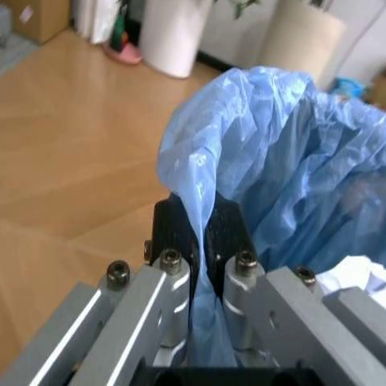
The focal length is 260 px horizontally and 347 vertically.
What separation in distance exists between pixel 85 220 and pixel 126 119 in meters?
0.463

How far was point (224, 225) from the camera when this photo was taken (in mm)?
108

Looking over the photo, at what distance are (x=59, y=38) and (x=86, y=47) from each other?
128 millimetres

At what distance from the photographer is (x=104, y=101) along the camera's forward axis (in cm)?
102.6

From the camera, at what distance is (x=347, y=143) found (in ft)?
0.625

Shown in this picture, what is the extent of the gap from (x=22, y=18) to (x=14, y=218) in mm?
855

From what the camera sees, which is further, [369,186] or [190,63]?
[190,63]

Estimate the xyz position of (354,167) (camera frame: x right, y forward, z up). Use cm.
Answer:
(11.2, 19.2, 1.3)

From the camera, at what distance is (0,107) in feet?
2.473

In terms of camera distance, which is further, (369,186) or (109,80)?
(109,80)

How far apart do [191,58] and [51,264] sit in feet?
4.102

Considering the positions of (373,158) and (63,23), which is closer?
(373,158)

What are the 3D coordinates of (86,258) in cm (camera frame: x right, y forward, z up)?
(-23.5, 56.0, -10.9)

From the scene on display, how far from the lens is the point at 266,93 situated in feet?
0.543

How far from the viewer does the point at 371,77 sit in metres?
2.148

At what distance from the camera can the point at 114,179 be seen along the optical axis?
29.74 inches

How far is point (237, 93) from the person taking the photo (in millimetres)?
152
